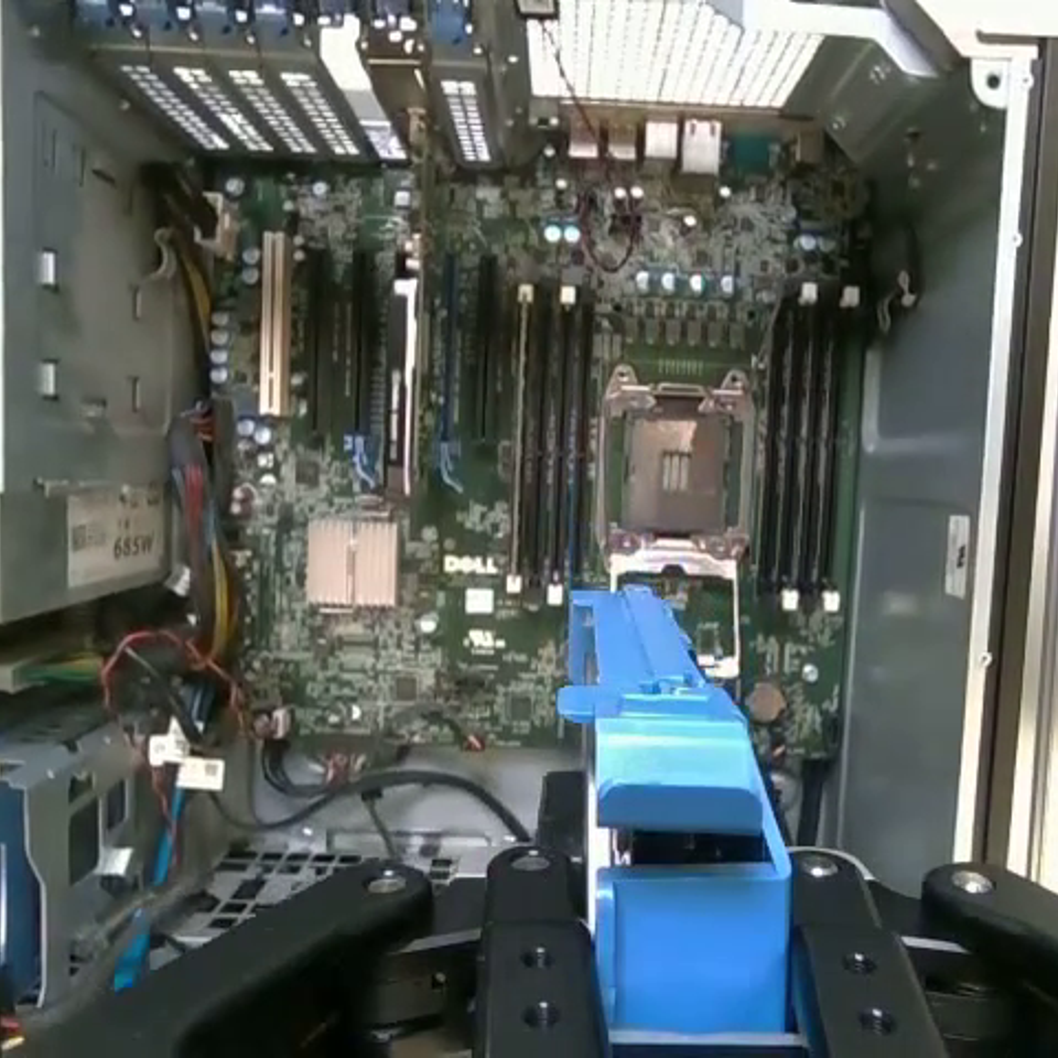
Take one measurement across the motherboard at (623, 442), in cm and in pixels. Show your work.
Actual span ≈ 30.9 cm
Opposite edges: (233, 426), (854, 453)
Span in pixels = √((854 − 233)² + (453 − 426)²) = 622 px
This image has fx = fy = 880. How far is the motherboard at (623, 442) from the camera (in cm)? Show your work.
Distance from the camera = focal length × actual span / span in pixels = 880 × 30.9 / 622 = 43.7 cm
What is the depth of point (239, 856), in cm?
44.9
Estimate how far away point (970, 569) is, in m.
0.313
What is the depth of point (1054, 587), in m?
0.482
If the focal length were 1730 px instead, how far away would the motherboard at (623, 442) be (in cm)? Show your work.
Distance from the camera = focal length × actual span / span in pixels = 1730 × 30.9 / 622 = 85.9 cm
